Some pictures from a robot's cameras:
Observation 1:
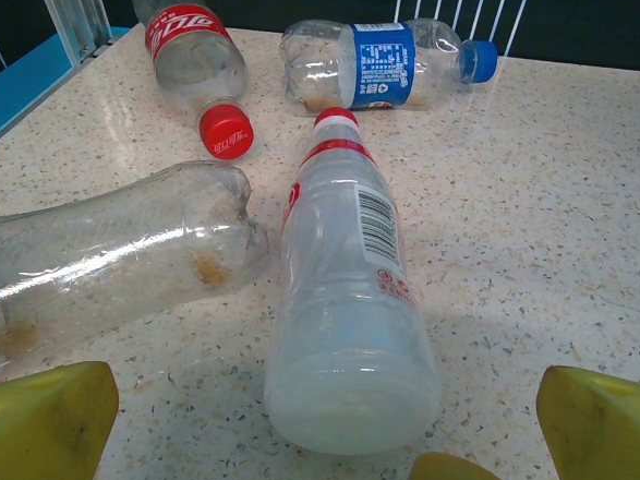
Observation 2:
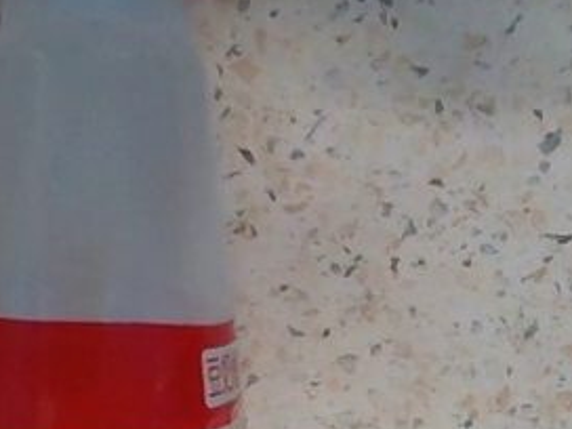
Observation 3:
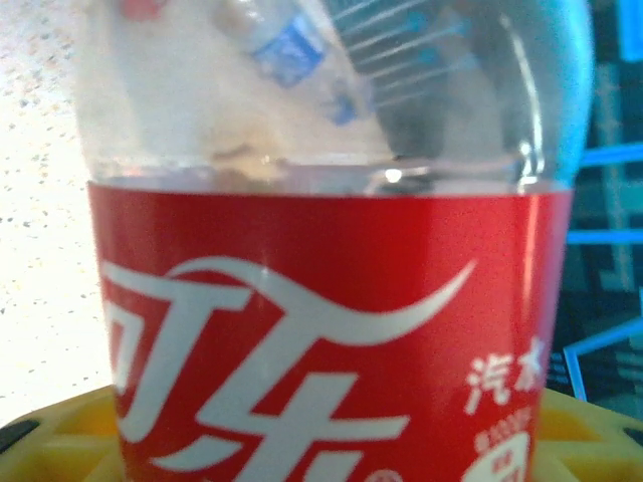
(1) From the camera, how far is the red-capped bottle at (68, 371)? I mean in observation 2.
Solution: 9.2 cm
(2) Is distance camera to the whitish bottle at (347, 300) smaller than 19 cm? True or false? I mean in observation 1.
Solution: True
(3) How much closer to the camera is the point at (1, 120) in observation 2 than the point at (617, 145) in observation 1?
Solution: 20.7 cm
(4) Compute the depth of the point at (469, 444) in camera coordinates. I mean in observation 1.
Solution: 16.4 cm
